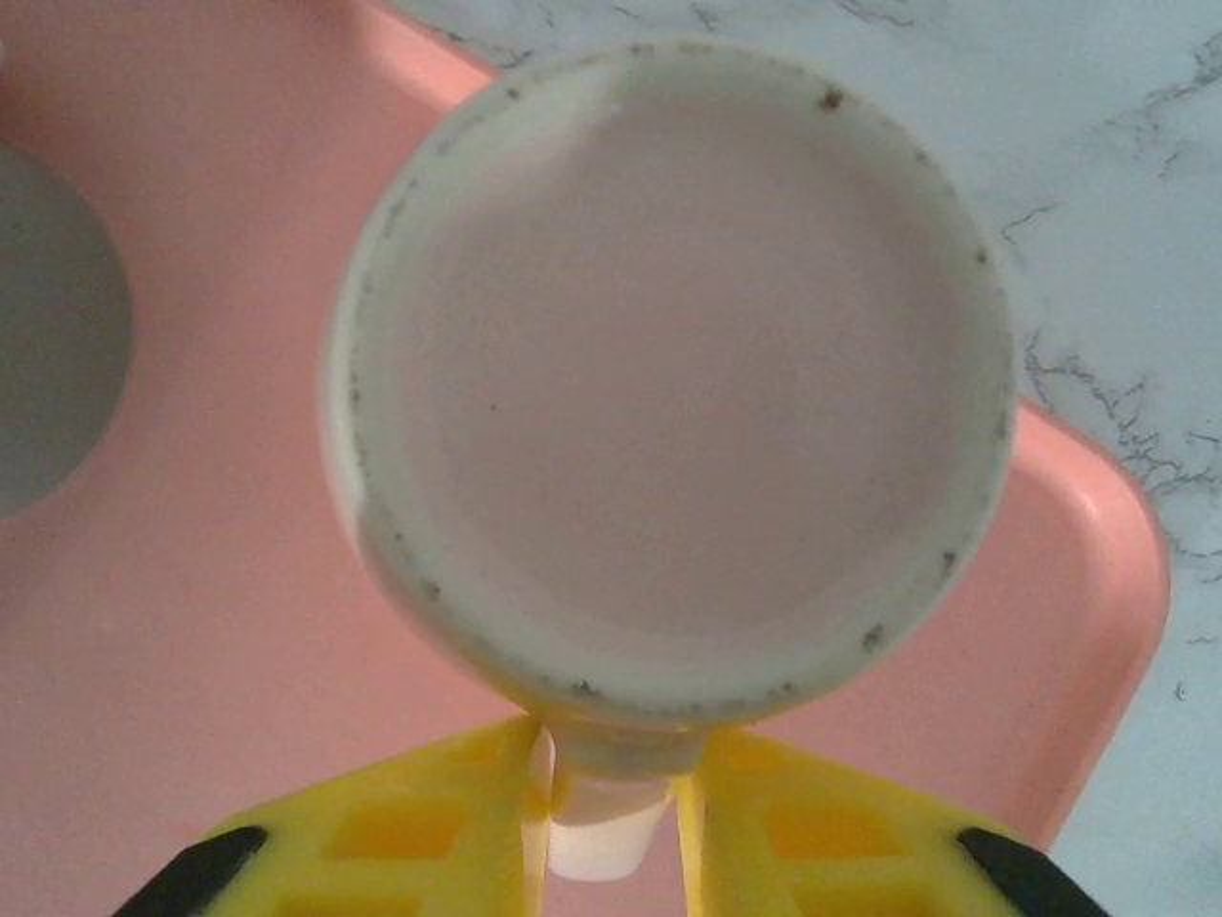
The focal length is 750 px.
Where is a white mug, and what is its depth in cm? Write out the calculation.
Position in the image: (669, 400)
Edge pixels: (388, 587), (946, 179)
Size in the image = √((946 − 388)² + (587 − 179)²) = 691 px
Actual size ≈ 6.3 cm
Distance = focal length × actual size / size in the image = 750 × 6.3 / 691 = 6.8 cm
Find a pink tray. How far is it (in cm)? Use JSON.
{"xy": [205, 660], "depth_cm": 15.2}
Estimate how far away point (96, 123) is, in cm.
15.0
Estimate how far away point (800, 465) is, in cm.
6.9
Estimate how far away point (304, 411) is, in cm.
15.3
